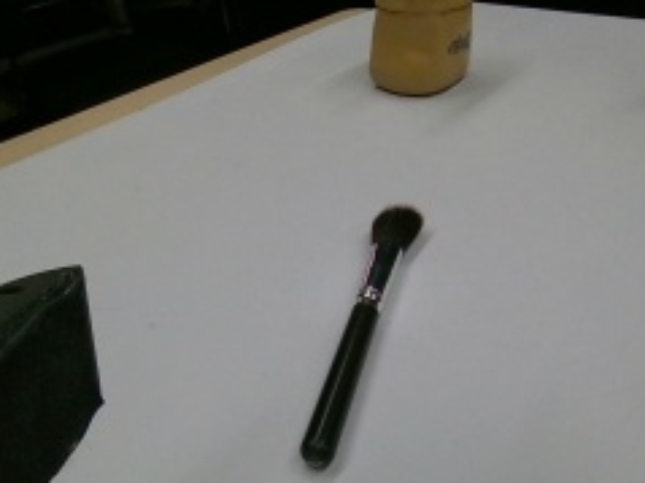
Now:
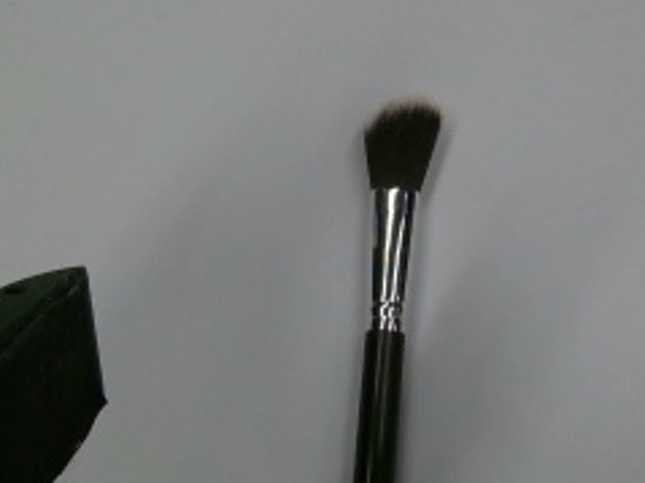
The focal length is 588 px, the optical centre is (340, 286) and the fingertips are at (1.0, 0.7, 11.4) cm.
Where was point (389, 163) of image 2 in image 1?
[386, 229]
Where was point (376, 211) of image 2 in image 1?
[374, 252]
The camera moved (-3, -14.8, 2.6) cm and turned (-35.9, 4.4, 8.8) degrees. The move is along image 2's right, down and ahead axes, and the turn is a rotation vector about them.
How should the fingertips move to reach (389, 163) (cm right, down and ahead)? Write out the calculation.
In image 1: (386, 229)
Lens distortion: small
Corrected for the turn = (386, 229) rotated by (35.9, -4.4, -8.8) degrees = (299, -236)
Parallax in y = -236 - 163 = -399 px
Pixels from centre = -236 - 286 = -522 px
Depth = (focal length × move down - pixels from centre × move ahead) / parallax = (588 × (-14.8) - (-522) × 2.6) / (-399) = (-8702.4 - (-1357.2)) / (-399) = -7345.2 / (-399) = 18.4 cm
Right of the camera = (x - centre x) × depth / focal length = (389 - 340) × 18.4 / 588 = 1.5 cm
Down from the camera = (y - centre y) × depth / focal length = (163 - 286) × 18.4 / 588 = -3.8 cm
Offset = (right, down, depth) - fingertips = (1.5, -3.8, 18.4) - (1.0, 0.7, 11.4) = (0.5, -4.5, 7.0) cm
Is that point where the fingertips would close? no
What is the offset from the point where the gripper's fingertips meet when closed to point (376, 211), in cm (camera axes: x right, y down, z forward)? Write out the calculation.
In image 1: (374, 252)
Lens distortion: small
Corrected for the turn = (374, 252) rotated by (35.9, -4.4, -8.8) degrees = (289, -195)
Parallax in y = -195 - 211 = -406 px
Pixels from centre = -195 - 286 = -481 px
Depth = (focal length × move down - pixels from centre × move ahead) / parallax = (588 × (-14.8) - (-481) × 2.6) / (-406) = (-8702.4 - (-1250.6)) / (-406) = -7451.8 / (-406) = 18.4 cm
Right of the camera = (x - centre x) × depth / focal length = (376 - 340) × 18.4 / 588 = 1.1 cm
Down from the camera = (y - centre y) × depth / focal length = (211 - 286) × 18.4 / 588 = -2.3 cm
Offset = (right, down, depth) - fingertips = (1.1, -2.3, 18.4) - (1.0, 0.7, 11.4) = (0.1, -3.0, 7.0) cm
Is that point where the fingertips would close? no
